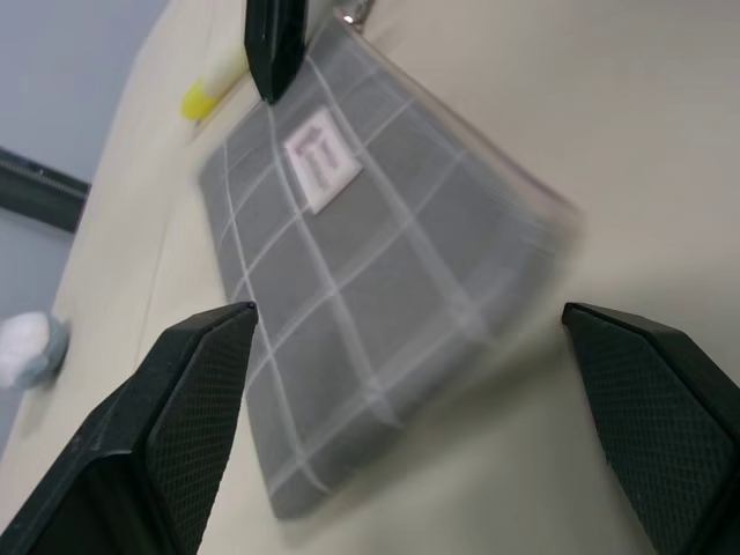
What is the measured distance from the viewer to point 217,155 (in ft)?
0.896

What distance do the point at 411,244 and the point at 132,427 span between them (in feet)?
0.300

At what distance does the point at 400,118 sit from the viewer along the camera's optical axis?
0.530 ft

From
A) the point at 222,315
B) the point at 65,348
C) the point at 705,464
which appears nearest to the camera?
the point at 705,464

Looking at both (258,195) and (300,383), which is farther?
(258,195)

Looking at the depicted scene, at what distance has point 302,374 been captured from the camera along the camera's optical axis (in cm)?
14.7

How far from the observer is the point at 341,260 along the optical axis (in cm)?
15.4

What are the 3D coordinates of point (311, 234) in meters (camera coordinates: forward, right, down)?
(0.173, -0.023, -0.017)

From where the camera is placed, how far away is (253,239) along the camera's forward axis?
7.92 inches

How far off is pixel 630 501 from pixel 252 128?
241 millimetres

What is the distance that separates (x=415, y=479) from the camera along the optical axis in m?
0.114

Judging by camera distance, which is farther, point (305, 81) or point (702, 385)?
point (305, 81)

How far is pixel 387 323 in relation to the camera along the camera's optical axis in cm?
12.8

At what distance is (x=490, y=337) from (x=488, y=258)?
1.9cm

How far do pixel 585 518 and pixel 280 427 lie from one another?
9.2 centimetres

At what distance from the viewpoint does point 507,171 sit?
4.71 inches

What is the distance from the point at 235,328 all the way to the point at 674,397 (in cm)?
7.4

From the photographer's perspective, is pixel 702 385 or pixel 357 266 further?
pixel 357 266

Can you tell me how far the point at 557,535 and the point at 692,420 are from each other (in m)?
0.039

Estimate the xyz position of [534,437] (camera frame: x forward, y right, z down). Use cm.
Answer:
(9.7, 3.5, 3.4)

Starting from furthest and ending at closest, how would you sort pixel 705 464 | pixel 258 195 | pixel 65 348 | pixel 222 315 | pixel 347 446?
pixel 65 348 > pixel 258 195 > pixel 347 446 > pixel 222 315 > pixel 705 464

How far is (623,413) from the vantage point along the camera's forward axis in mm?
78

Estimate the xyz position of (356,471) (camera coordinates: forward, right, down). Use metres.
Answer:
(0.127, -0.004, 0.054)
